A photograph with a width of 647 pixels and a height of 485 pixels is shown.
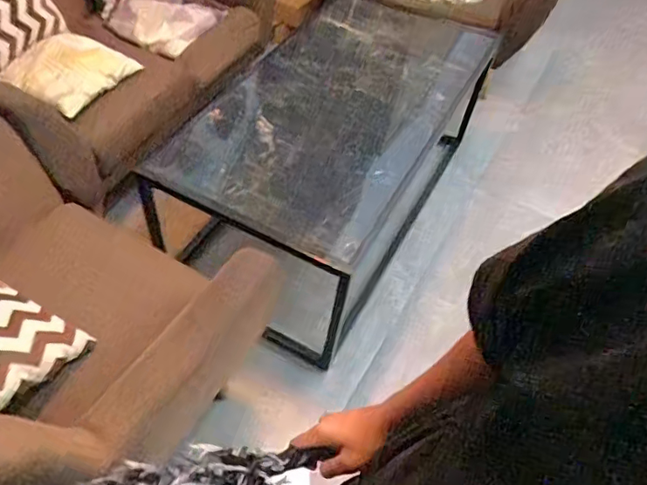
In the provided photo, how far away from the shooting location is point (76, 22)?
6.263 ft

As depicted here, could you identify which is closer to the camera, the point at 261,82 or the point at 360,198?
the point at 360,198

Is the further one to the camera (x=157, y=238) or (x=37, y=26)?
(x=37, y=26)

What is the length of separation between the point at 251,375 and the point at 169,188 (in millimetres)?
627

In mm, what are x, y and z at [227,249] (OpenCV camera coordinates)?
(-299, 24, 1609)

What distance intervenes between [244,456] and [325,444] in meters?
0.10

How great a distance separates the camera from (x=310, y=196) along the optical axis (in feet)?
4.98

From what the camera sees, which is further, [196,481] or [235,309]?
[235,309]

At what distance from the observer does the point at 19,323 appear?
37.87 inches

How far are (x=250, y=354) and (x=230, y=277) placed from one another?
0.24 metres

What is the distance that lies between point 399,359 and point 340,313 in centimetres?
24.0

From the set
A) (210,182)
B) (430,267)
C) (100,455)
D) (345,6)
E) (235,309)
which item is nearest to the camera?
(100,455)

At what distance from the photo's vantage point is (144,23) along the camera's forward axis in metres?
2.01

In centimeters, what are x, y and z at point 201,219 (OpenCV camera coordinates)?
(-41.1, -7.7, 173.6)

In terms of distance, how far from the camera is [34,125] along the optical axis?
1.55 metres

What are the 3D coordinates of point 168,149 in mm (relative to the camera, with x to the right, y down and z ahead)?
(-446, -266, 1482)

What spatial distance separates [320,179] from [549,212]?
3.931 ft

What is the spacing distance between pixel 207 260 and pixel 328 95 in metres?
0.67

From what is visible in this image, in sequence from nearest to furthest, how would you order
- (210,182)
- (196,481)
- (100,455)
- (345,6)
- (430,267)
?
(196,481)
(100,455)
(210,182)
(430,267)
(345,6)

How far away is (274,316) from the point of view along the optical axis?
5.499 feet

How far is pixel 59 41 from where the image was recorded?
164.8 centimetres

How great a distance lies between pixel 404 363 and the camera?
66.51 inches

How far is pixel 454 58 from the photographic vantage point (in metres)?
1.88
